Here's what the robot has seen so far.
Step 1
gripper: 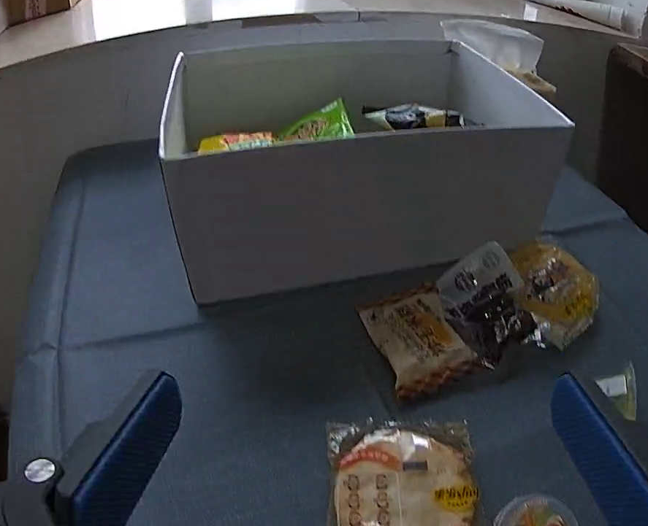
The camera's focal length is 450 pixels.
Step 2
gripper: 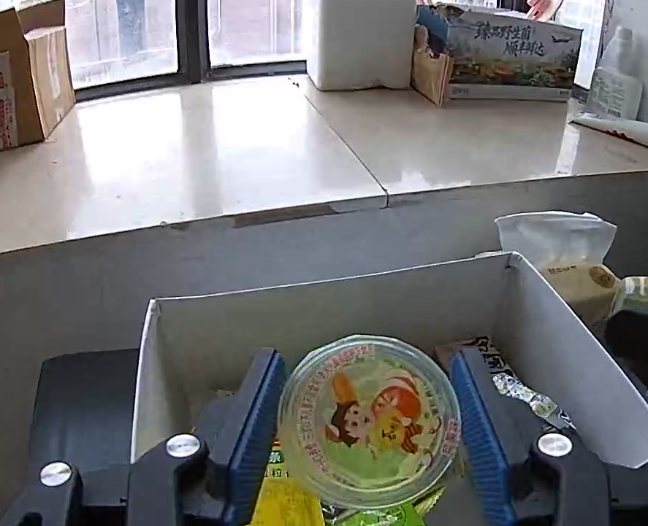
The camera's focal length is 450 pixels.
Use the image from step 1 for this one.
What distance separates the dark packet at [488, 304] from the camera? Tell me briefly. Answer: The camera is 29.4 centimeters from the dark packet at [488, 304].
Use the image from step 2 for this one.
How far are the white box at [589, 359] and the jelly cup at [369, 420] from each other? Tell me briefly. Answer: Looks like 22.8 centimeters.
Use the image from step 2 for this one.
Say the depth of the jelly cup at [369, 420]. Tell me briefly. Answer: It's roughly 11.0 centimeters from the lens.
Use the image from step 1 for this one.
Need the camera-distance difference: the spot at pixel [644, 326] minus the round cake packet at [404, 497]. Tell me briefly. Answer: The spot at pixel [644, 326] is 9.6 centimeters farther back.
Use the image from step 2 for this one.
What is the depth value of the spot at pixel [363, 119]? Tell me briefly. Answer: That's 58.9 centimeters.
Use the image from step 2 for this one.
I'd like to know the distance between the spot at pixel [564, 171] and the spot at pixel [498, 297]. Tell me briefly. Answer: 22.1 centimeters
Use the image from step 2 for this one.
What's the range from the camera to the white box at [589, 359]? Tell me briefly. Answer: 26.2 centimeters.
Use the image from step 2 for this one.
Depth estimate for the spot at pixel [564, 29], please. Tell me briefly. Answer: I'd say 65.3 centimeters.
